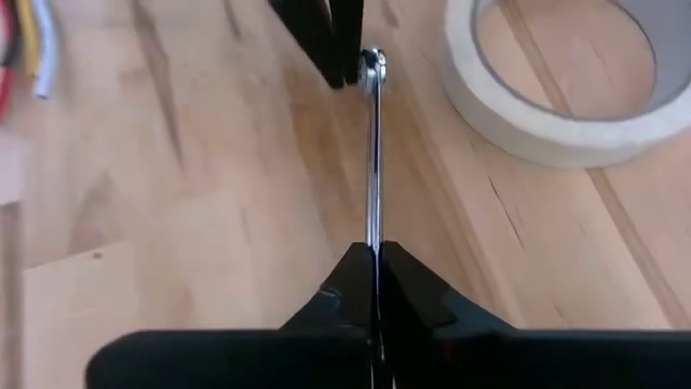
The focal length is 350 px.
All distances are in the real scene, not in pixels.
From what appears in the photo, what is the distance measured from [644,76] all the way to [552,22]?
0.042 m

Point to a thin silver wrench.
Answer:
(374, 162)

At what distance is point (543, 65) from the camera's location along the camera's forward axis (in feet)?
0.470

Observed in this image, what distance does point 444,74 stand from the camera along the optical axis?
14.1 centimetres

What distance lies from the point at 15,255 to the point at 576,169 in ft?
0.730

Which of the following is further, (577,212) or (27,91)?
(27,91)

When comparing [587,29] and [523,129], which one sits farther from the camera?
[587,29]

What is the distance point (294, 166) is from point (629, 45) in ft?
0.481

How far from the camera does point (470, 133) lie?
0.453 ft

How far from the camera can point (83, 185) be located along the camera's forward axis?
0.479 ft

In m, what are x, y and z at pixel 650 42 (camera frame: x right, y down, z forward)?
(0.123, -0.063, 0.141)

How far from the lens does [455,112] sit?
141mm

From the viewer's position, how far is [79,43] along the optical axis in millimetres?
168

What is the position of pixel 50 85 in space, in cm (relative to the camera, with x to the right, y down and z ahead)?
(-13.0, -4.9, 15.0)

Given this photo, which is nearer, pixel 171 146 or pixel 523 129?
pixel 523 129

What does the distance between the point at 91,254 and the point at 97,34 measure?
0.359ft

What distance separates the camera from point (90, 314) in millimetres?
130

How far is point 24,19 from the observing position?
0.169 metres
